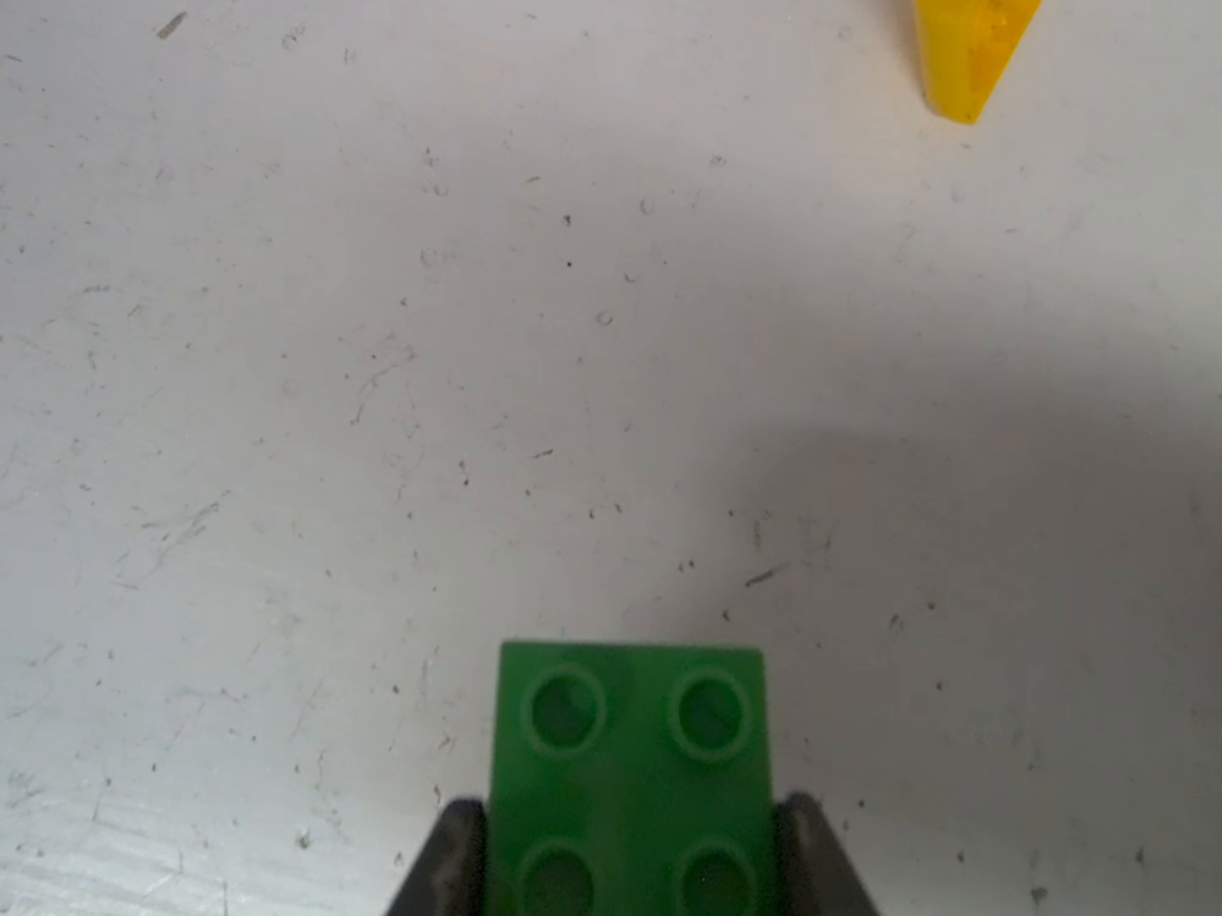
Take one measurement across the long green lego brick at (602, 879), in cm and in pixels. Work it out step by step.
Physical size ≈ 2.9 cm
Endpoints: (486, 879), (776, 879)
Apparent size = 776 - 486 = 290 px
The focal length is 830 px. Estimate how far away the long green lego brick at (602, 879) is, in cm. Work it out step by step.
Depth = focal length × physical size / apparent size = 830 × 2.9 / 290 = 8.3 cm
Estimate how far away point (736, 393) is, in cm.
19.6
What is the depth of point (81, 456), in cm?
17.8
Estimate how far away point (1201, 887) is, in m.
0.186
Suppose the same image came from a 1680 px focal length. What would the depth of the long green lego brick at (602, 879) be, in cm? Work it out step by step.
Depth = focal length × physical size / apparent size = 1680 × 2.9 / 290 = 16.8 cm
